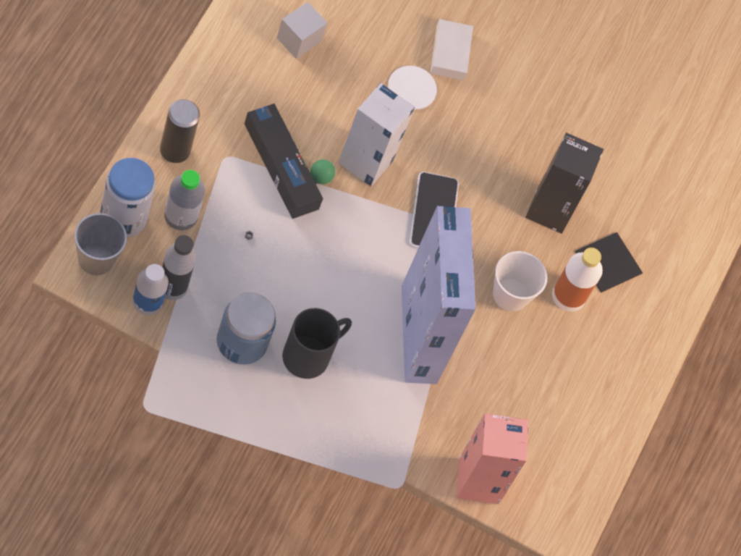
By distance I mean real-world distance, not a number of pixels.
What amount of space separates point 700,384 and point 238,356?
1.38 meters

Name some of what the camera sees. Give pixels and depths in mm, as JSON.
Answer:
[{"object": "mug", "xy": [312, 342], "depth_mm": 4298}, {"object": "tile", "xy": [614, 262], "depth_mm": 4468}]

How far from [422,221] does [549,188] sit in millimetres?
227

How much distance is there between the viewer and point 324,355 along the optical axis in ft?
13.76

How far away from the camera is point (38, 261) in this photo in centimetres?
513.1

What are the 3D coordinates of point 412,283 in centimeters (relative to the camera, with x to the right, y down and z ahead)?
(6.9, 0.9, 428.6)

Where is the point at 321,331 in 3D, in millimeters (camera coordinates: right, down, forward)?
(-80, 87, 4269)

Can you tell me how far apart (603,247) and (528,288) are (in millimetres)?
167

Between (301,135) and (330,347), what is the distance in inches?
18.14

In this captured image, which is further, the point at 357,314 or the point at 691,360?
the point at 691,360

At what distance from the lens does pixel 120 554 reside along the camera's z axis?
4899 mm

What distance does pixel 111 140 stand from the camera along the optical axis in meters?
5.28

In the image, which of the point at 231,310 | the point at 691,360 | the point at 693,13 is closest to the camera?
the point at 231,310

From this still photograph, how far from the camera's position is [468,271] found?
407.7 centimetres

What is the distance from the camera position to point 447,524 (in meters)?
5.05

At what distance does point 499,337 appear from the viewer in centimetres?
437.1

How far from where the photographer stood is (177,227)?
14.239ft

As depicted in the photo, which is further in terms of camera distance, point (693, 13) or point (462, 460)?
point (693, 13)
